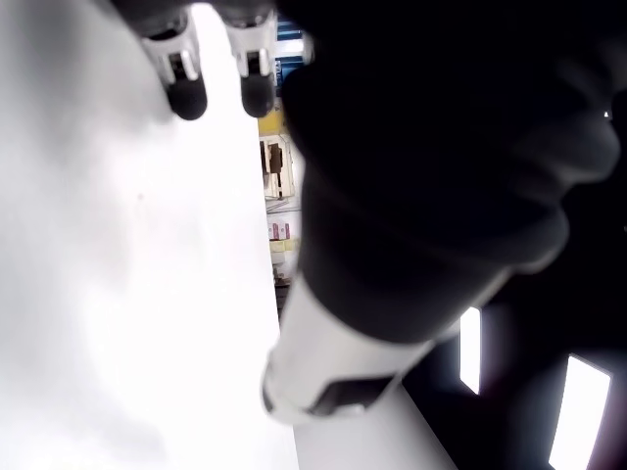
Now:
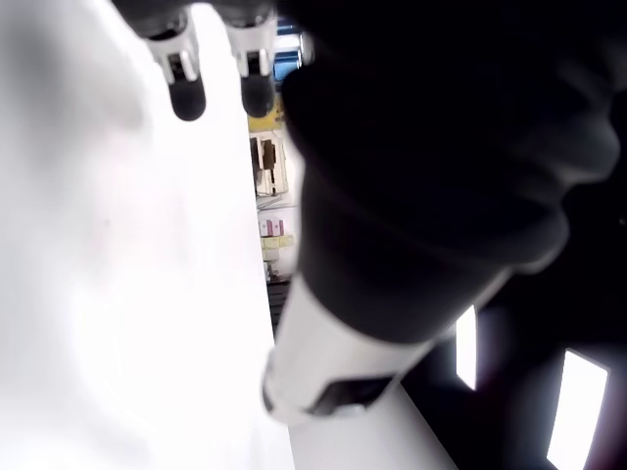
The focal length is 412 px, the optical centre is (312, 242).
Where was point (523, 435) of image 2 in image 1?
[525, 439]
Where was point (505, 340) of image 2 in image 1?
[508, 344]
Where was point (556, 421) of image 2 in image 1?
[559, 426]
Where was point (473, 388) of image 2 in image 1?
[477, 392]
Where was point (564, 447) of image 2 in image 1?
[566, 452]
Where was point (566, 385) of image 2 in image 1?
[569, 390]
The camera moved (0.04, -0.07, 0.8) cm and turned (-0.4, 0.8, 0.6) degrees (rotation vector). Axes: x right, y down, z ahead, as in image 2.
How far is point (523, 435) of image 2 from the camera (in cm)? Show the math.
In image 1: (525, 439)
Lens distortion: too large to triangulate
Estimated depth ≈ 178.0 cm
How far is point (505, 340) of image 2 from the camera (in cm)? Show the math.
In image 1: (508, 344)
Lens distortion: too large to triangulate
Estimated depth ≈ 195.8 cm
